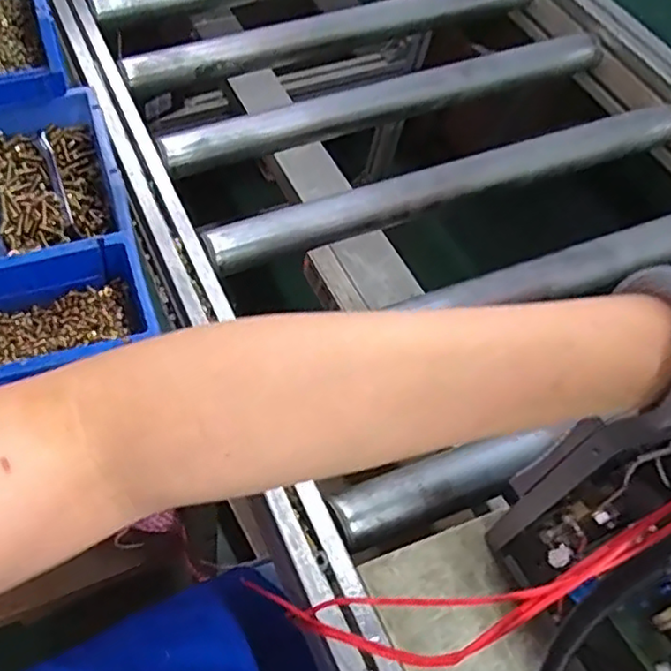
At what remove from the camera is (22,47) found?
565 millimetres

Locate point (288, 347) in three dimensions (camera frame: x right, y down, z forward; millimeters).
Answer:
(-19, 5, 230)

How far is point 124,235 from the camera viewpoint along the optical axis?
0.475m

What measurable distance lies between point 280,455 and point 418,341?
0.205 feet

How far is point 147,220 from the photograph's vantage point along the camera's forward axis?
0.608 meters

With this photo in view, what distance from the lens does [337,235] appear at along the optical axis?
691 mm

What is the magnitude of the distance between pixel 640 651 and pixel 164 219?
51.8 centimetres

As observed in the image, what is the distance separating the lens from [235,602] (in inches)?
23.70

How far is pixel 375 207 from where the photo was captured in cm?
70.2

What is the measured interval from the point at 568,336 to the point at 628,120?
0.691m

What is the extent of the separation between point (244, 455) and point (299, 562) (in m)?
0.268

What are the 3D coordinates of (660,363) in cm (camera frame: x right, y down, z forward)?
(10.0, 1.0, 23.0)

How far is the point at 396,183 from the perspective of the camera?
2.346 ft

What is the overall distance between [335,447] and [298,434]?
15 millimetres

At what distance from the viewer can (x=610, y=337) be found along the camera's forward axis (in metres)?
0.229

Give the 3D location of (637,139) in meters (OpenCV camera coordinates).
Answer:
(0.329, -0.221, 0.828)

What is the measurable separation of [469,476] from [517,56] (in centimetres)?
57.4

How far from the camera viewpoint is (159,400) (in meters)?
0.216
